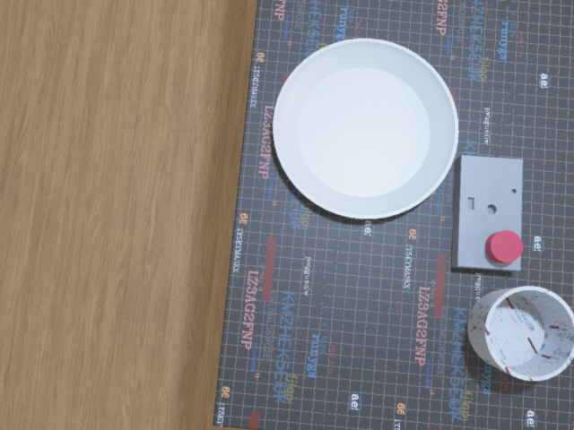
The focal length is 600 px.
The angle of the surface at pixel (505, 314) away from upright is 90 deg.
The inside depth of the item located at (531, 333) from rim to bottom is 2.4 inches.
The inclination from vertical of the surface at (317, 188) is 56 deg.
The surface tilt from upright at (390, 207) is 47 deg.
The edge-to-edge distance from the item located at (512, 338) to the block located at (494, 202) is 0.7 inches.
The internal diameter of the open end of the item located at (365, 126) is 7.7 inches.
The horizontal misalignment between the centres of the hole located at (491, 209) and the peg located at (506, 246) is 1.6 inches.
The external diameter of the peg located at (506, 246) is 1.3 inches.
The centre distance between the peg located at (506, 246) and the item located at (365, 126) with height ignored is 7.6 inches.
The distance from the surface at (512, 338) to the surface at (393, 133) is 10.1 inches.
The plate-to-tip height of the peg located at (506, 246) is 0.7 inches.
